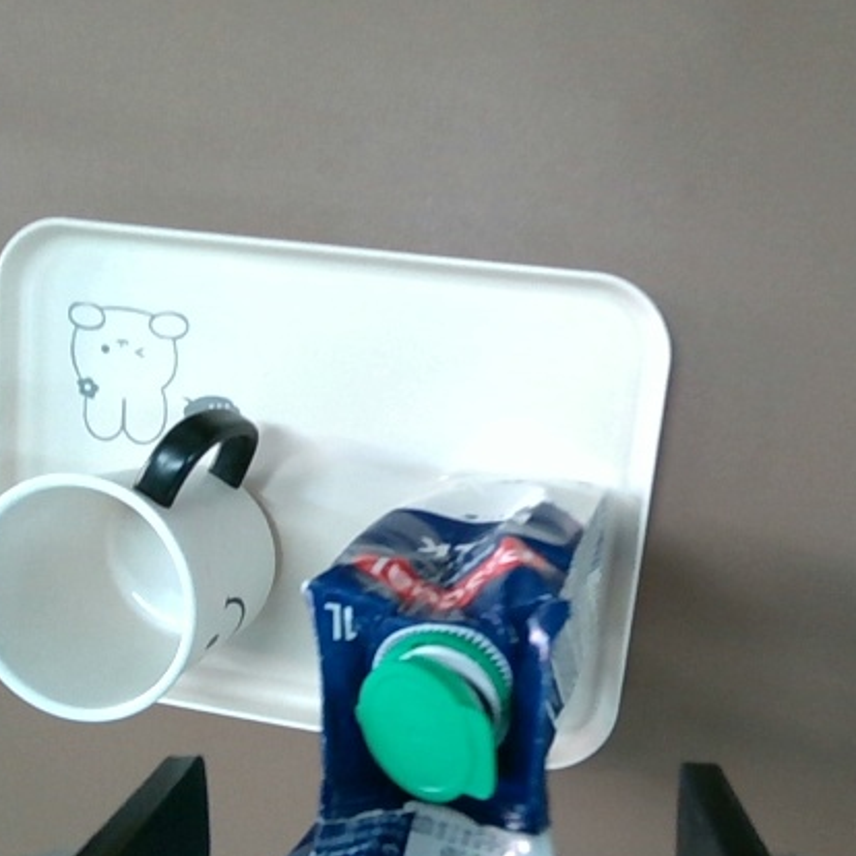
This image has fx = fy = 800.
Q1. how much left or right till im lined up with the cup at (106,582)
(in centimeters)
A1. Left: 17 centimeters.

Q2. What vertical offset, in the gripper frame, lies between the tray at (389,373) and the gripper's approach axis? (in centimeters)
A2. Up: 9 centimeters.

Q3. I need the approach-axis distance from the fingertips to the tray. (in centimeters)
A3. 21 centimeters.

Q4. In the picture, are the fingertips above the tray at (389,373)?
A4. No.

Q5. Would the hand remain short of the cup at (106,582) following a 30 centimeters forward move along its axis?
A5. No.

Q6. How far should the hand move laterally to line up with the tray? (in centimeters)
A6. Left: 4 centimeters.

